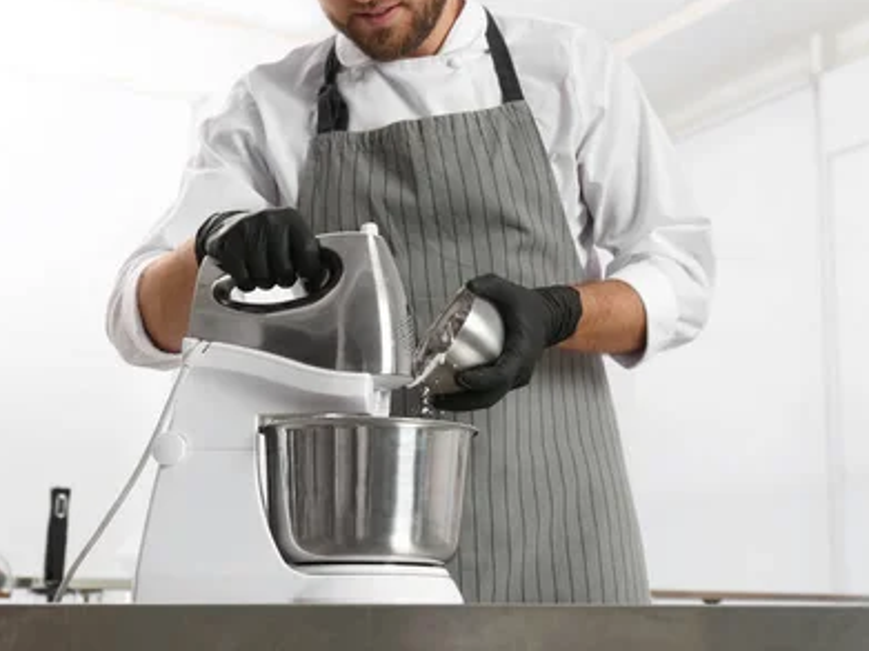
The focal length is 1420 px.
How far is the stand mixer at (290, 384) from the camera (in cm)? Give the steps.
Opposite edges: (321, 235), (319, 603)
Real size ≈ 21.5 cm
Apparent size = √((321 - 319)² + (603 - 235)²) = 368 px
Depth = focal length × real size / apparent size = 1420 × 21.5 / 368 = 83.0 cm
